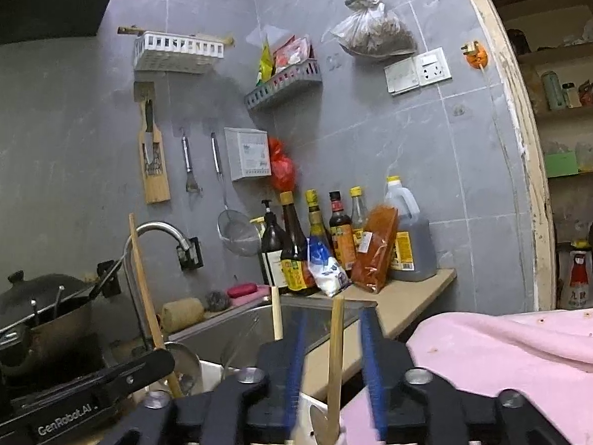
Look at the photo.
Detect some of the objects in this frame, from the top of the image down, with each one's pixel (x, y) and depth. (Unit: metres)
- white plastic basket: [154, 51], 0.603 m
- wooden cutting board: [156, 185], 0.712 m
- metal strainer: [236, 233], 0.893 m
- brown packaged food bag: [375, 250], 0.720 m
- large plastic jug: [414, 259], 0.703 m

